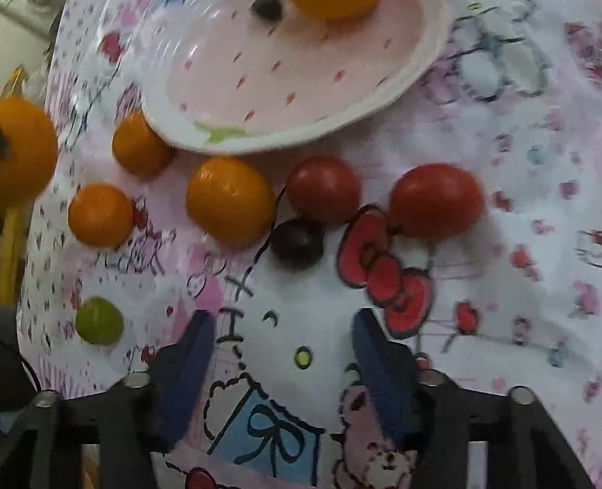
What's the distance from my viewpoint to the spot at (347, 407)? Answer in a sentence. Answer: It's about 11.7 cm away.
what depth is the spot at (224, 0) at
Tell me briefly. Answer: 19.7 cm or so.
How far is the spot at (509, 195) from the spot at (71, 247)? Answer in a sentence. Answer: They're about 27.1 cm apart.
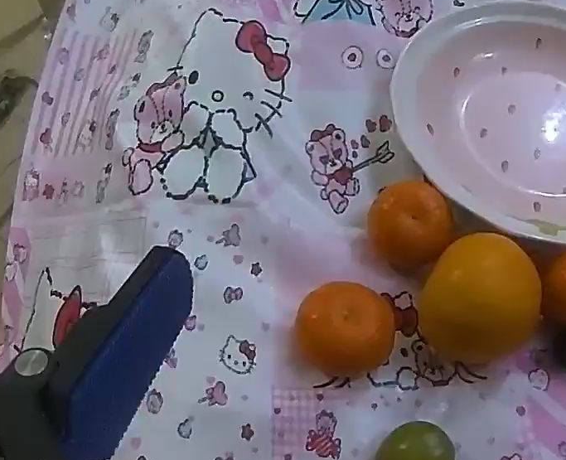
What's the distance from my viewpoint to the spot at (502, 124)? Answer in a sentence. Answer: It's about 29.4 cm away.
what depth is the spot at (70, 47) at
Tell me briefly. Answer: 35.4 cm or so.
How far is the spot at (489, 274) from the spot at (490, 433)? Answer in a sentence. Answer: They're about 7.6 cm apart.
